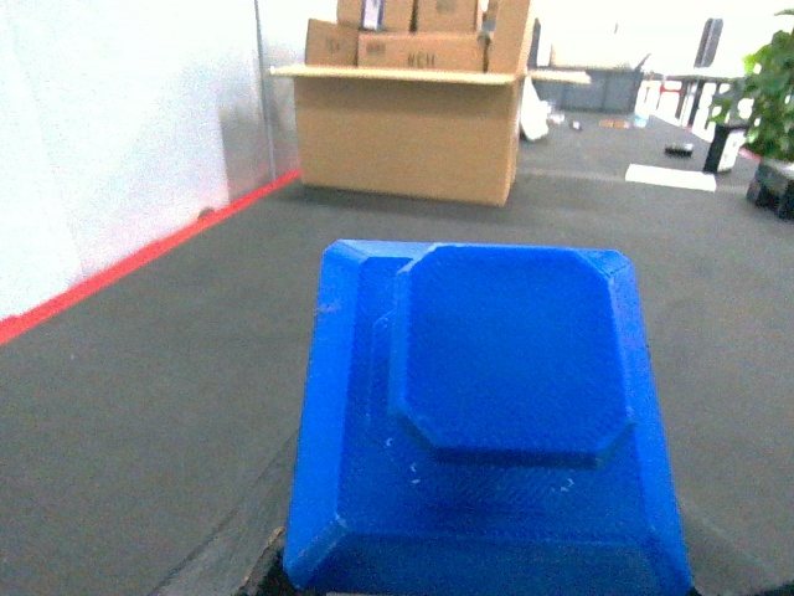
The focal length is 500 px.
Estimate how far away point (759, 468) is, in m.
0.415
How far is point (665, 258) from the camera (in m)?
0.828
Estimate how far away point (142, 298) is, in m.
0.653
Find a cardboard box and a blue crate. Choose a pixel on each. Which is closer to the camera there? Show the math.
Cardboard box: at (331, 44), depth: about 102.6 cm
Blue crate: at (444, 503), depth: about 6.0 cm
Comparison: 6.0 < 102.6
Answer: blue crate
